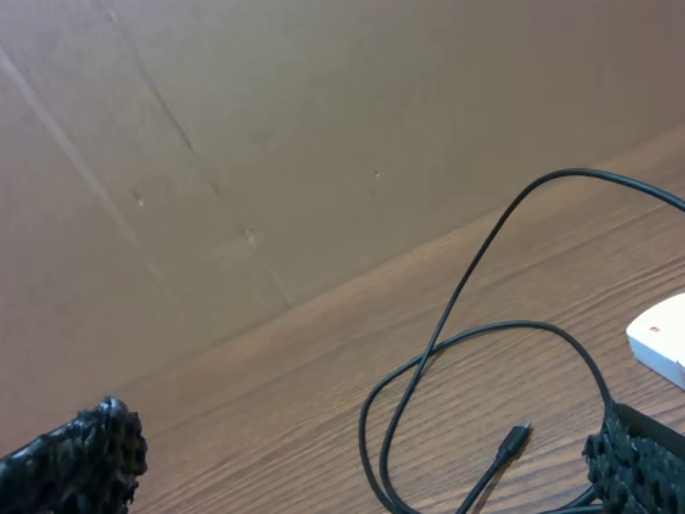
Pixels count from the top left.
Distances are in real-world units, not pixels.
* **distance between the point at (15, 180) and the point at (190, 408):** 14.5 inches
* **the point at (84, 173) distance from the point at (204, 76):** 8.0 inches
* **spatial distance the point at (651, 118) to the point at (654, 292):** 13.4 inches
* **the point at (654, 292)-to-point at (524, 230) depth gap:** 7.2 inches
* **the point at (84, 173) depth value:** 24.2 inches
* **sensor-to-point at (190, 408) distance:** 22.4 inches
